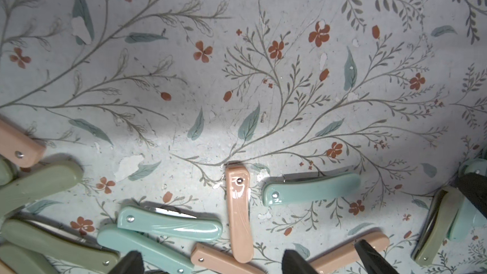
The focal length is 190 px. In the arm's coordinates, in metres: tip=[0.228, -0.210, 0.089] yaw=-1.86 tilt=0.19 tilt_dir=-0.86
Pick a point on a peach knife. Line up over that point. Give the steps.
Peach knife: at (230, 267)
Spot straight below the gripper: (207, 182)
Offset right in the picture ≈ 0.022 m
Offset up in the picture ≈ -0.092 m
Picture right, in the arm's axes = (cos(yaw), sin(yaw)) = (cos(-1.86), sin(-1.86)) = (-0.285, -0.958)
Picture up, in the arm's axes = (-sin(yaw), cos(yaw)) = (0.958, -0.285)
Move = offset right * picture right + offset up * picture up = 0.022 * (-0.285, -0.958) + (-0.092) * (0.958, -0.285) = (-0.094, 0.005) m
Target = tip + move = (0.228, -0.210) + (-0.094, 0.005) = (0.134, -0.205) m
Length of the move = sqrt((-0.094)^2 + 0.005^2) = 0.094 m
Lined up before the move (within 0.02 m)? 0.094 >= 0.02, so no
